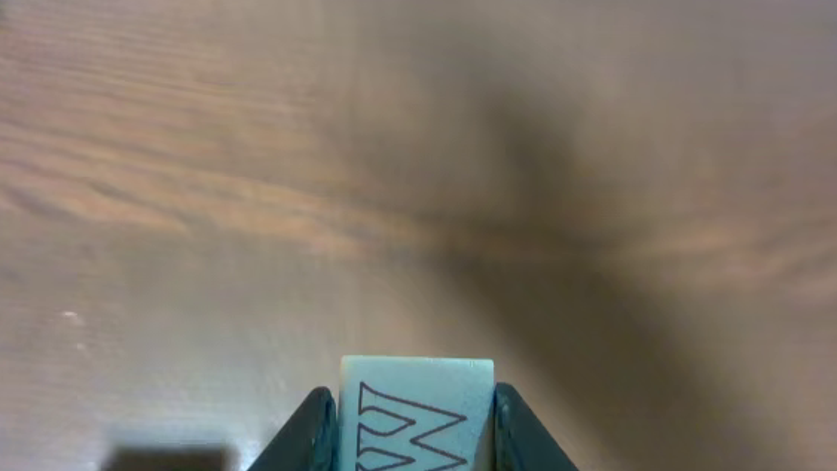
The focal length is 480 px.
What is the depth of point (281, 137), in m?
0.283
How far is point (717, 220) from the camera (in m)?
0.299
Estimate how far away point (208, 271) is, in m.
0.261
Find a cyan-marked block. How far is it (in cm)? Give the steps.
Pixel: (415, 462)
Opposite edges: (340, 438), (491, 441)
Span in pixels = sqrt((491 - 340)^2 + (441 - 438)^2) = 151 px
Physical span: about 2.7 cm
Depth = focal length * physical span / span in pixels = 480 * 2.7 / 151 = 8.6 cm
